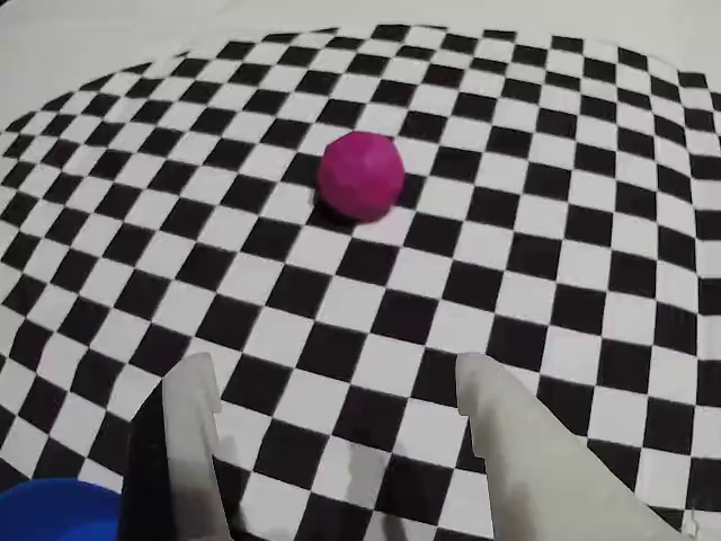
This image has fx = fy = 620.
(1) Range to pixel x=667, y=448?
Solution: The depth is 0.183 m.
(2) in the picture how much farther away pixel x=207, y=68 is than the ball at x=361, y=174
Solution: About 0.091 m further away.
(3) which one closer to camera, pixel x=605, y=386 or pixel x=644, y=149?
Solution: It's pixel x=605, y=386.
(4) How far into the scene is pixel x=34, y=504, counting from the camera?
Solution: 0.140 m from the camera.
